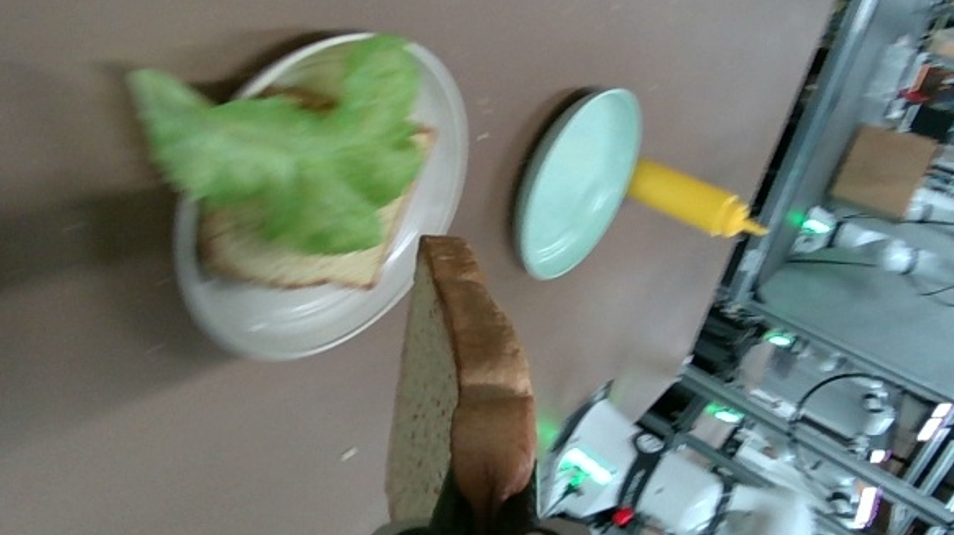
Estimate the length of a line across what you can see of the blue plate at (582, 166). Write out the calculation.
Physical size ≈ 20.0 cm
Edge pixels: (530, 272), (622, 89)
Size in the image = √((622 − 530)² + (272 − 89)²) = 205 px
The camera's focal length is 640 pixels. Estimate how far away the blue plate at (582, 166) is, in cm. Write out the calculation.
Depth = focal length × physical size / size in the image = 640 × 20.0 / 205 = 62.4 cm
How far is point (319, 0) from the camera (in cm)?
33.1
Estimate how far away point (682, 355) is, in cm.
168.7
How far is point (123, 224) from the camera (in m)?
0.296
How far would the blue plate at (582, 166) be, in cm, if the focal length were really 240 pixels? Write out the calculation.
Depth = focal length × physical size / size in the image = 240 × 20.0 / 205 = 23.4 cm
